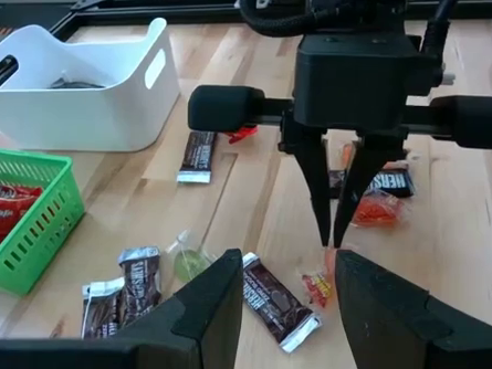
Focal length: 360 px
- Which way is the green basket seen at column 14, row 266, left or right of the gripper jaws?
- left
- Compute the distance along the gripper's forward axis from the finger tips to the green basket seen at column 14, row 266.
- ~12.8 cm
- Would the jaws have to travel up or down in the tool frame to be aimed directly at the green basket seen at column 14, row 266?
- down
